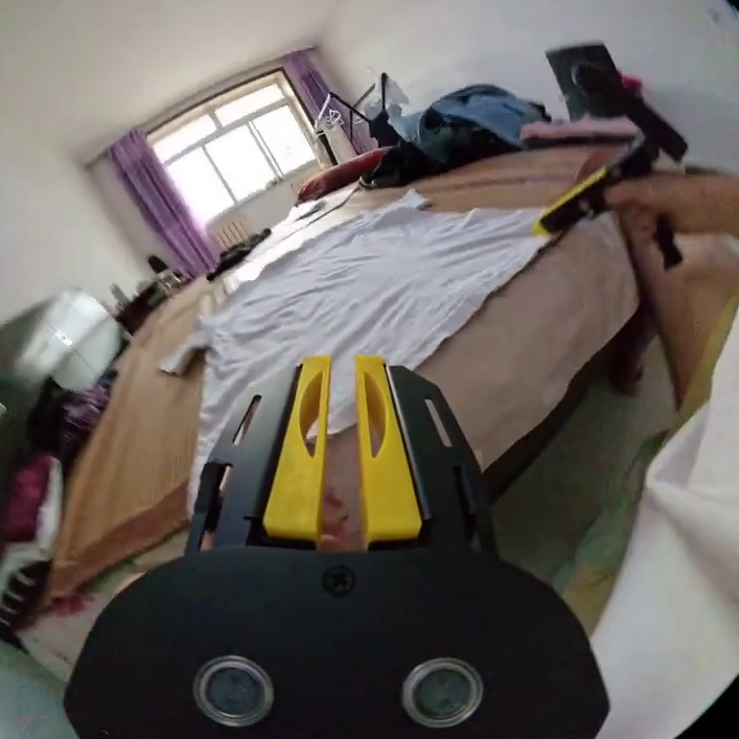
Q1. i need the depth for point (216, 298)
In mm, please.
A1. 1109 mm.

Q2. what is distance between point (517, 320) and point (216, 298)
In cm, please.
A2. 114.1 cm.

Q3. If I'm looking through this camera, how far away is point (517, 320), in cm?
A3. 36.5 cm.

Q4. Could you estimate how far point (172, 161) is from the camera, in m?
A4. 3.428 m.

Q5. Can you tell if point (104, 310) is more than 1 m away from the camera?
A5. Yes.

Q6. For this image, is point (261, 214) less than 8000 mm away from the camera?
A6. Yes.

